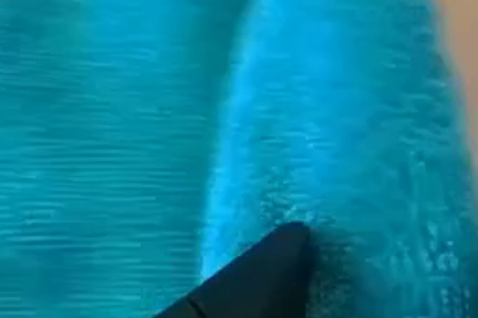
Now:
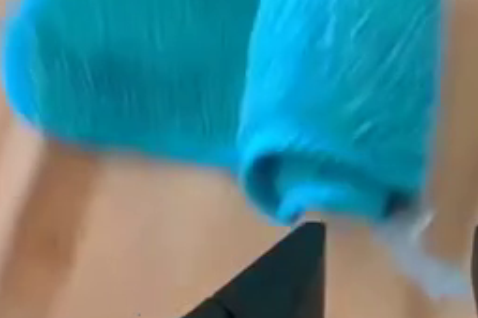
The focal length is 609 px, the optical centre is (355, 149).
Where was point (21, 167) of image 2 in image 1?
out of view
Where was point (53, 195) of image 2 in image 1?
out of view
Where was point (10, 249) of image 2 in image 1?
out of view
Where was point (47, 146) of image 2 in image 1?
out of view
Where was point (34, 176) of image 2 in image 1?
out of view
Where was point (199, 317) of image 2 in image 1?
on the gripper
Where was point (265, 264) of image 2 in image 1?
on the gripper
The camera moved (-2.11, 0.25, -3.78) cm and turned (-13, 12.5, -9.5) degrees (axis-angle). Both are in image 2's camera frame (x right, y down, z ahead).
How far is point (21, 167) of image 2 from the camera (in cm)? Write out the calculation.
Match in image 1: out of view, so can't triangulate
Depth: about 14.0 cm
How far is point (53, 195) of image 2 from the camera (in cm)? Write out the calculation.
Match in image 1: out of view, so can't triangulate
Depth: about 14.1 cm
